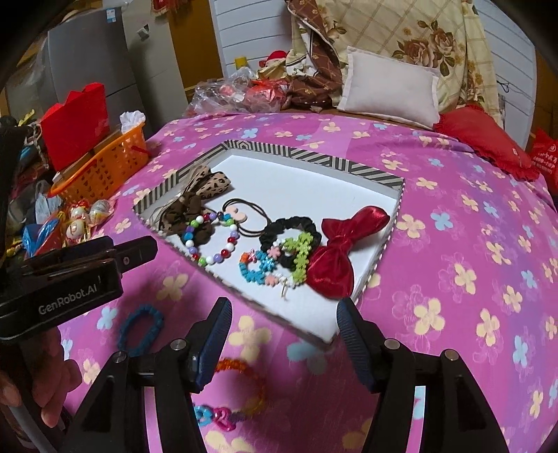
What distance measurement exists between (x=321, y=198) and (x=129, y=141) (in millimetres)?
503

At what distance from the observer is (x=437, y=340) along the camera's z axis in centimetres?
14.4

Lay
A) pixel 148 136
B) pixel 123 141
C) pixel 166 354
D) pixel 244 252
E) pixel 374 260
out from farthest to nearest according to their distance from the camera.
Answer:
pixel 148 136 > pixel 123 141 > pixel 244 252 > pixel 374 260 > pixel 166 354

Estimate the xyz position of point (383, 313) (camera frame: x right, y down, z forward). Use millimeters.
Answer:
(93, 60, 173)

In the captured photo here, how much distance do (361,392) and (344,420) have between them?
0.086 ft

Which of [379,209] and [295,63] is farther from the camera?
[295,63]

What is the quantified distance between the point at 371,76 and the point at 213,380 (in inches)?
39.86

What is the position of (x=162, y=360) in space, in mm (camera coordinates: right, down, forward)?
(-44, 42, 63)

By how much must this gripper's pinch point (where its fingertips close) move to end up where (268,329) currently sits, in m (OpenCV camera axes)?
(-0.012, 0.035, 0.049)

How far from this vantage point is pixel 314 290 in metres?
0.20

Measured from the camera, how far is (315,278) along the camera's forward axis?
0.613ft

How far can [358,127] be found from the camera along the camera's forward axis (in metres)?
0.45

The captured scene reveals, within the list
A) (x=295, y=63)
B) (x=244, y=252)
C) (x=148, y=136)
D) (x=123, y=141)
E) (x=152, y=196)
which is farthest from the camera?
(x=148, y=136)

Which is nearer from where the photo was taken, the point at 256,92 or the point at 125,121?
the point at 125,121

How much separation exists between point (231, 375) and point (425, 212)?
30.4 centimetres

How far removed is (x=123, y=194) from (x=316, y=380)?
51.8 centimetres

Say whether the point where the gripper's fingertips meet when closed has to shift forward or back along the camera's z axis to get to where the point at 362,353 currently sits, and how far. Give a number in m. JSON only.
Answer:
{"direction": "back", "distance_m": 0.053}

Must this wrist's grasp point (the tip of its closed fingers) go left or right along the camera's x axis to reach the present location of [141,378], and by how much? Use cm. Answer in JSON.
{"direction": "left", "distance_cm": 5.6}

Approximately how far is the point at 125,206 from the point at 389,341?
0.47 meters

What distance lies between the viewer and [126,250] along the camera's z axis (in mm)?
114

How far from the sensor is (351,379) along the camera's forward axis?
14.1cm

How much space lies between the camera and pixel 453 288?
0.566 feet

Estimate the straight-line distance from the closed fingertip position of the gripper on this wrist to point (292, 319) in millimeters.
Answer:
58

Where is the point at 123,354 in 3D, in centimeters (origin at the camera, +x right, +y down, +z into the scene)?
(-6.5, 4.4, 6.2)

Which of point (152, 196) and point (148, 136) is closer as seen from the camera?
point (152, 196)

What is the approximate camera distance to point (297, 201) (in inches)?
11.08

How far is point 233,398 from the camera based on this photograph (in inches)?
5.51
